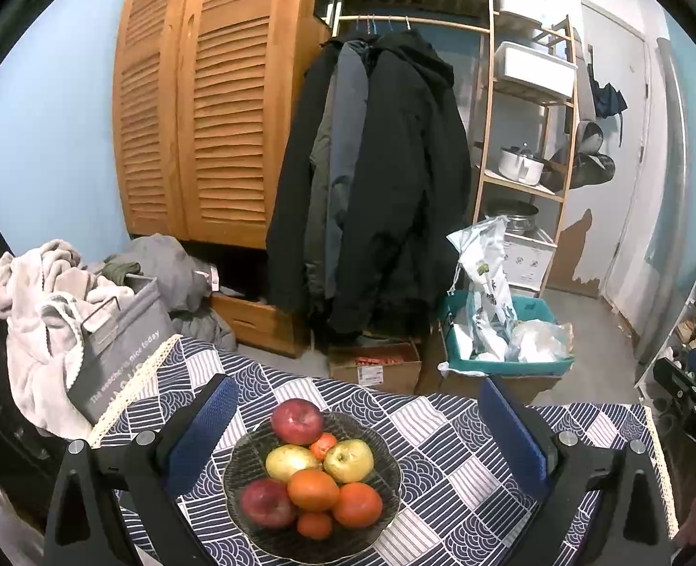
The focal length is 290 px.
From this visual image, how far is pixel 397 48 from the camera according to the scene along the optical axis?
0.50 metres

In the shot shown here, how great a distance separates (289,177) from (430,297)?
1.505 feet

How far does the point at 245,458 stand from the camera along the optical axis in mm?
375

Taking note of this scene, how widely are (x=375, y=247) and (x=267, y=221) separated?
1.115 ft

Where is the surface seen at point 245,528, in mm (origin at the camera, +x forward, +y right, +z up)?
(269, -143, -329)

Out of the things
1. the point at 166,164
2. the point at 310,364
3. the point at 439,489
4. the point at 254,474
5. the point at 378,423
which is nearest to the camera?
the point at 439,489

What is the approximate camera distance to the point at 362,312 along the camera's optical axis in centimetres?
70.0

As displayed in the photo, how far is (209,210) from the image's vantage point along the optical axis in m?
0.80

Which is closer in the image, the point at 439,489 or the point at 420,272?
the point at 439,489

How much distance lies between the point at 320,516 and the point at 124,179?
119.9 cm

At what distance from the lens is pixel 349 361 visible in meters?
0.90

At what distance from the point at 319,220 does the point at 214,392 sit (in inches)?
22.94

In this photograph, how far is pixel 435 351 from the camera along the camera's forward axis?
2.483ft

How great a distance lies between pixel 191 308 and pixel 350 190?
0.60 metres

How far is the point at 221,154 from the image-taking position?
69.8cm

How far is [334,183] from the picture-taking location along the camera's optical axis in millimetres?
599

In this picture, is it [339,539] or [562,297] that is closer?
[339,539]

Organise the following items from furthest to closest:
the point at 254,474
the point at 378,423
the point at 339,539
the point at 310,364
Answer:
1. the point at 310,364
2. the point at 378,423
3. the point at 254,474
4. the point at 339,539

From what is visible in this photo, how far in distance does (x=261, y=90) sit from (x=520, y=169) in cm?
75.8

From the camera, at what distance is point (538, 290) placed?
806 mm

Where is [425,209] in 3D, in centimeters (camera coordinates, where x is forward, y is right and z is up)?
(63.9, 17.8, 17.0)

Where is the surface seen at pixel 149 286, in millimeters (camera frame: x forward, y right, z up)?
(517, -424, -5)

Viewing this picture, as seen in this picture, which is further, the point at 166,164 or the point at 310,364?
the point at 310,364
